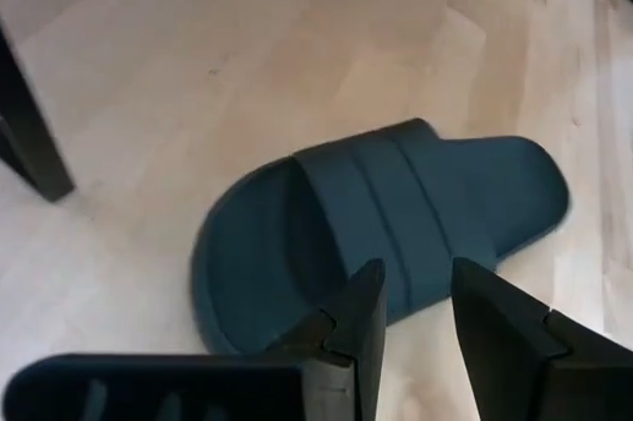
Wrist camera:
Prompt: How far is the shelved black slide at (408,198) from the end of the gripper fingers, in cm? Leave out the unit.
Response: 6.5

